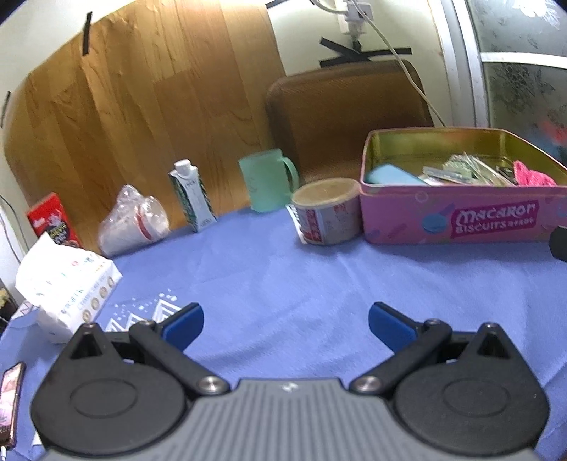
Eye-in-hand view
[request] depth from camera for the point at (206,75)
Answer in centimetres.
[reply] The point at (206,75) sits 44.1 centimeters from the camera.
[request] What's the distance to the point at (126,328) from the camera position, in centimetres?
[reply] Seen from the camera, the point at (126,328) lies at a depth of 25.4 centimeters.
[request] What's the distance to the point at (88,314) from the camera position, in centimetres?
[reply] From the lens, the point at (88,314) is about 27.1 centimeters away.
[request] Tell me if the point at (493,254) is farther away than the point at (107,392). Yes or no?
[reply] Yes.
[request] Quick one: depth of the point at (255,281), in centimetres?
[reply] In camera coordinates, the point at (255,281) has a depth of 27.8 centimeters.
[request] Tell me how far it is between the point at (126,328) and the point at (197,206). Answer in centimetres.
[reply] The Euclidean distance from the point at (126,328) to the point at (197,206) measures 25.6 centimeters.
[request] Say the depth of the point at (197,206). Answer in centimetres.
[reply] From where the picture was taken, the point at (197,206) is about 45.3 centimeters away.
